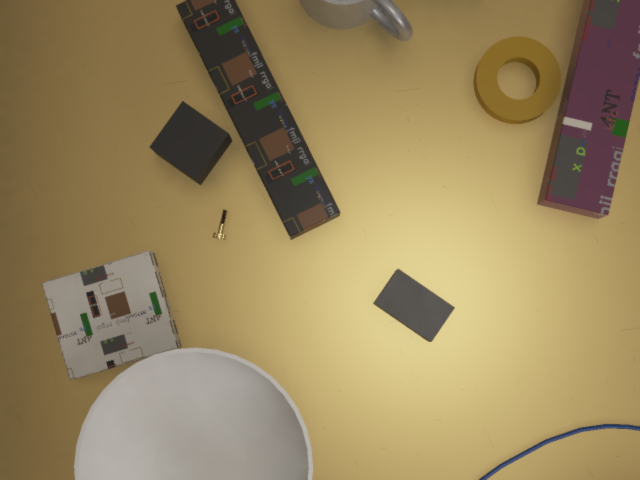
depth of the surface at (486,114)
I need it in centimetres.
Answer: 104.3
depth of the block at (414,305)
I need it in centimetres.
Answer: 100.0
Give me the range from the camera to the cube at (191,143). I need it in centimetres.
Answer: 99.9
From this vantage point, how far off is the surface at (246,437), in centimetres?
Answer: 102.3
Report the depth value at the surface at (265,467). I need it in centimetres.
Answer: 101.8
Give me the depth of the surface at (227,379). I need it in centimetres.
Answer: 100.9
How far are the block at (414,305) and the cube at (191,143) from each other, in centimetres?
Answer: 20.1
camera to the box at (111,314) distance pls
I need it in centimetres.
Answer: 100.4
